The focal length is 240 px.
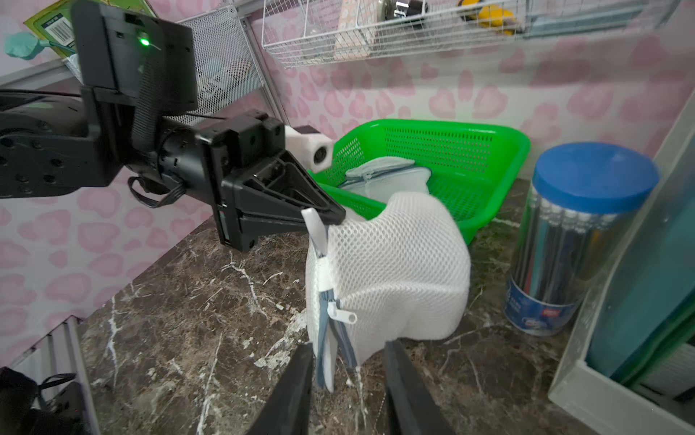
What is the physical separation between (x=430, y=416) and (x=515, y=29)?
38.2 centimetres

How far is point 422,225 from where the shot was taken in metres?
0.193

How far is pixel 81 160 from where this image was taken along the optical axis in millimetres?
180

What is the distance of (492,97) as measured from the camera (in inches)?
18.14

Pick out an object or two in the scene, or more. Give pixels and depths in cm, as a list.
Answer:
- bag [395,270]: 18.5 cm

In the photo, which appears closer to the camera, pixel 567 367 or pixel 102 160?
pixel 102 160

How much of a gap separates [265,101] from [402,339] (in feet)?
2.563

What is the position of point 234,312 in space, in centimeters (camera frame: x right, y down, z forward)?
(-20.2, 16.1, 44.5)

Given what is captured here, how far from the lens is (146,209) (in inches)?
25.00

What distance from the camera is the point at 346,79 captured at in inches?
24.55

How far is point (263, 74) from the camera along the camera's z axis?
762mm

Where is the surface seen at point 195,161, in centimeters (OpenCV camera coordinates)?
(-11.5, -4.1, 18.8)

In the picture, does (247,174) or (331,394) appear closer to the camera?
(247,174)

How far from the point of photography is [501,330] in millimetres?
307

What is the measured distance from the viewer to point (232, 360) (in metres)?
0.381

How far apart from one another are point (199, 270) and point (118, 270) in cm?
25.2

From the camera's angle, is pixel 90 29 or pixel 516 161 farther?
pixel 516 161

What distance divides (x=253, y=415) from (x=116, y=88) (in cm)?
36.1
